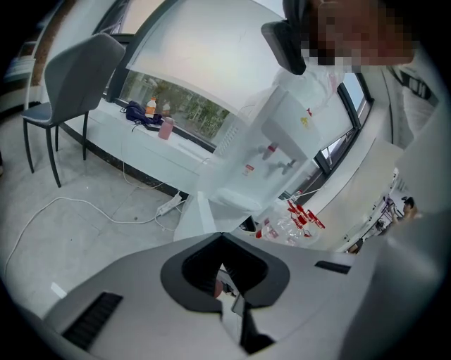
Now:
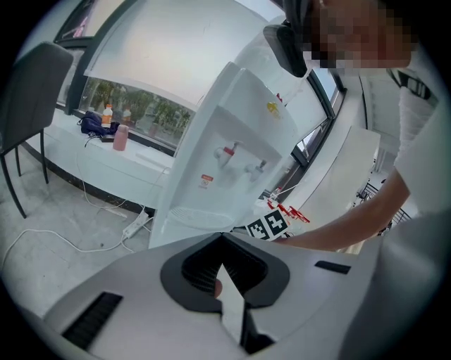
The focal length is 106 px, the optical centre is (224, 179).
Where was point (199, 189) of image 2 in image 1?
[242, 176]
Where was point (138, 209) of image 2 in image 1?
[172, 192]
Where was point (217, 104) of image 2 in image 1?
[268, 117]
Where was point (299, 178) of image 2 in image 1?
[321, 183]
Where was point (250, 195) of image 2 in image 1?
[278, 187]
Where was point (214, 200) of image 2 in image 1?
[250, 187]
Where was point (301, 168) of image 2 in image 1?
[324, 175]
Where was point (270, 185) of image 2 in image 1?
[292, 187]
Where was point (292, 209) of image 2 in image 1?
[309, 212]
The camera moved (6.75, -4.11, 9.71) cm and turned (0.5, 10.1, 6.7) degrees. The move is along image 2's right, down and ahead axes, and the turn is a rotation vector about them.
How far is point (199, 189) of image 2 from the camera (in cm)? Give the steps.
In image 1: (242, 176)
Lens distortion: small
Corrected for the turn = (242, 176) rotated by (-0.5, -10.1, -6.7) degrees = (223, 176)
Parallax in x = 223 - 199 = 24 px
Pixels from centre = 223 - 224 = -1 px
Depth = (focal length * move right - pixels from centre * move ahead) / parallax = (106 * 6.75 - (-1) * 9.71) / 24 = (715.5 - (-9.71)) / 24 = 725.21 / 24 = 30.2 cm
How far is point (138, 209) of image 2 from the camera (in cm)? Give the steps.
In image 1: (172, 192)
Lens distortion: too large to triangulate
Depth by eye: about 58.2 cm
